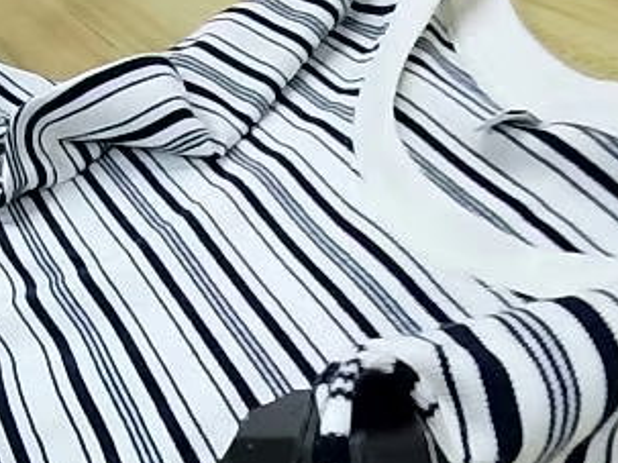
Input: I'd like the distance from the camera to point (198,437). [m] Number only.
Output: 0.155
Input: How far away from the viewer does point (207,84) sit? [m] Number only.
Output: 0.240
Input: From the camera, how far is point (445,103)? [m] Number only.
Output: 0.211
Input: Tell me the distance between point (198,437) and point (215,400). [m] Number only.
Output: 0.011
Input: point (482,368) further than 0.039 m from cam
Output: Yes.
Input: Estimate the distance from the camera to point (500,133). [m] Number only.
Output: 0.191
Input: Give me the depth of point (135,47). [m] Number only.
Output: 0.308
Input: How far back from the lens is point (215,400)? [m] Number only.
Output: 0.161
